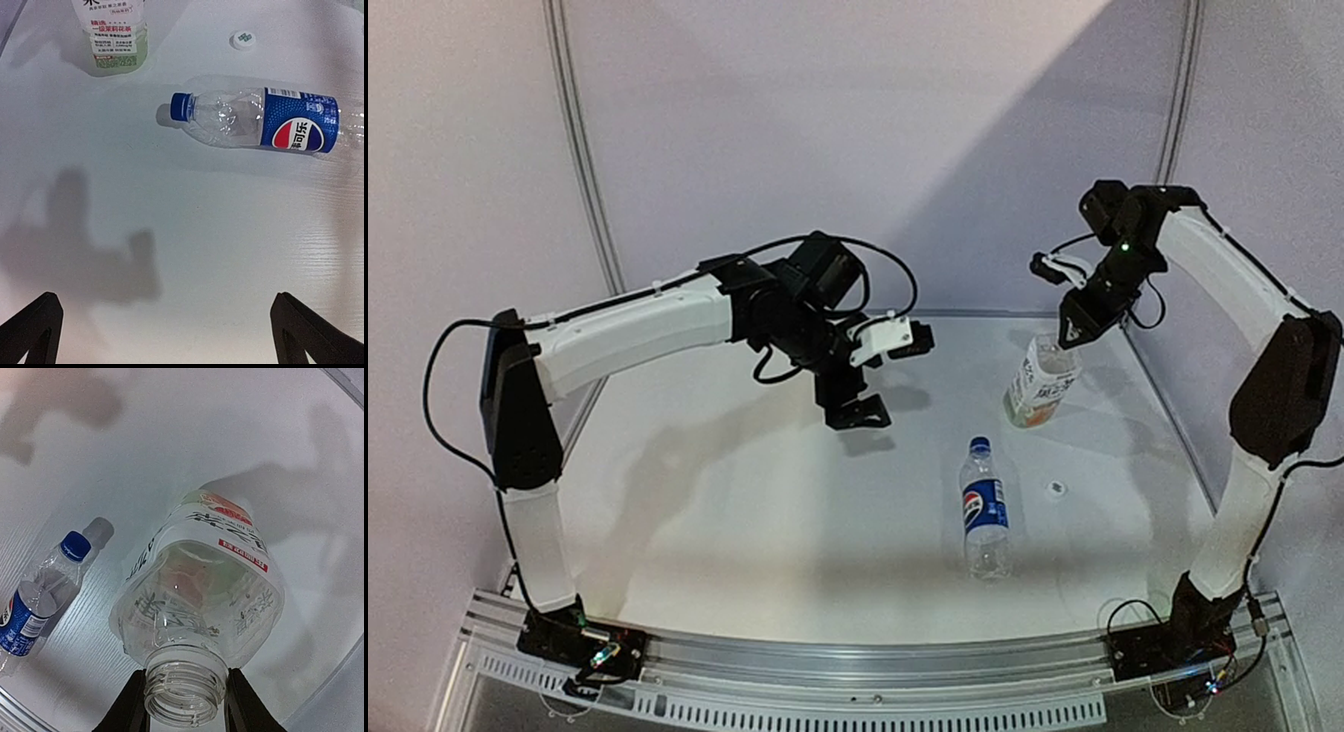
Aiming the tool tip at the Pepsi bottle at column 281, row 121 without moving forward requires 10.7 centimetres right and 4.2 centimetres up.
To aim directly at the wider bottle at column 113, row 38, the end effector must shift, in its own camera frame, up.
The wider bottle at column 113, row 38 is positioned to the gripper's left.
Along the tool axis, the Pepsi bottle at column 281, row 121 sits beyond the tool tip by 16.0 centimetres.
